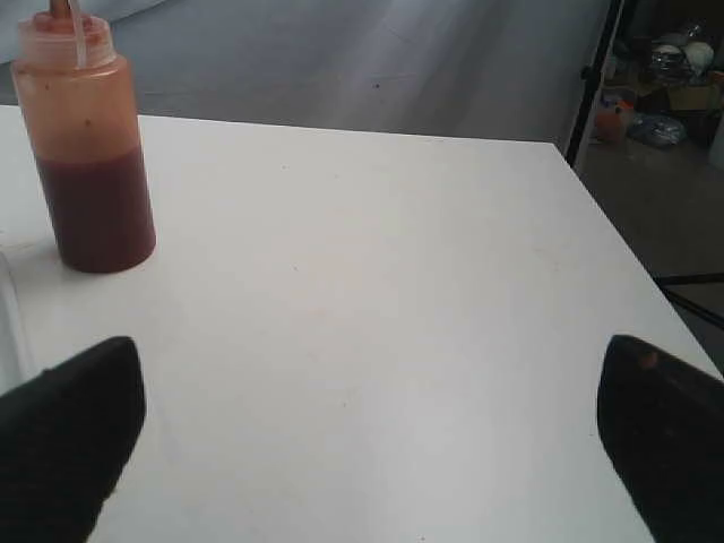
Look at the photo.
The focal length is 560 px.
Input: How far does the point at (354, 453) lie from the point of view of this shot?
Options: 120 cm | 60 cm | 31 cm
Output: 31 cm
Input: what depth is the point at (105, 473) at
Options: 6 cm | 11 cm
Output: 11 cm
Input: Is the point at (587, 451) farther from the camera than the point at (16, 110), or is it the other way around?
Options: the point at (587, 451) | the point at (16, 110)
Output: the point at (16, 110)
